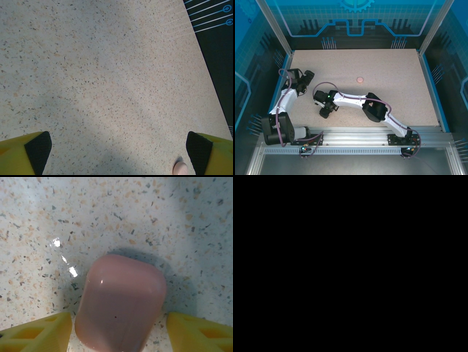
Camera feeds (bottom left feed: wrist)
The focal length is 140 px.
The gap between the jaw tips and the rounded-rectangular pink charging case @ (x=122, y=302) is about 24 mm.
